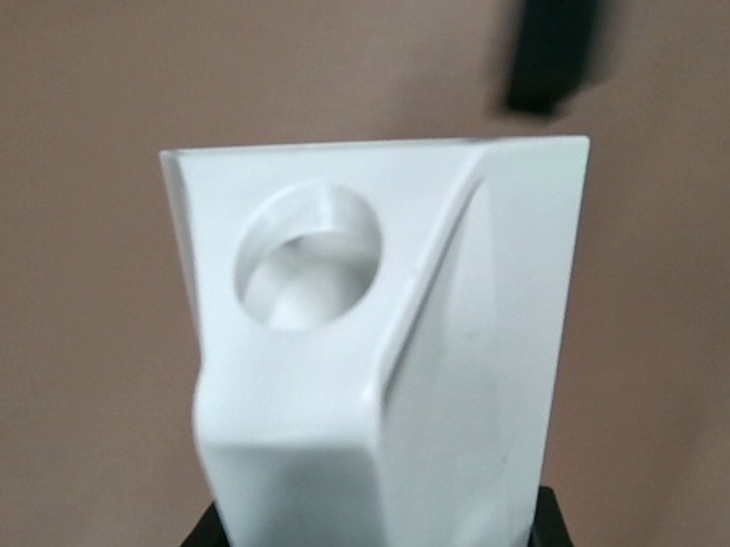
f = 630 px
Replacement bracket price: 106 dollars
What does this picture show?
It shows a close view of a white, angular object with a round hole in it, in front of a plain brown surface.
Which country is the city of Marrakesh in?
Marrakesh is in Morocco.
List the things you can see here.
A white plastic-looking piece with a round hole, a blurry dark object above it, dark parts at the bottom edge, and a plain brown background.
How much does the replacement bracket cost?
The replacement bracket costs 106 dollars.
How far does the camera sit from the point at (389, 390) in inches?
3.6
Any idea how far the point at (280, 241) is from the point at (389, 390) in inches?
1.2
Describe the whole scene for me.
A smooth white object with angled sides and a round recess fills the middle of the view against a plain brownish background. A dark, blurry shape hangs in from the top right, and small dark parts show at the bottom edge on both sides of the white object.
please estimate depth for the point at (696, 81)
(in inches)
24.4
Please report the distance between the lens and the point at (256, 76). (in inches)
23.3
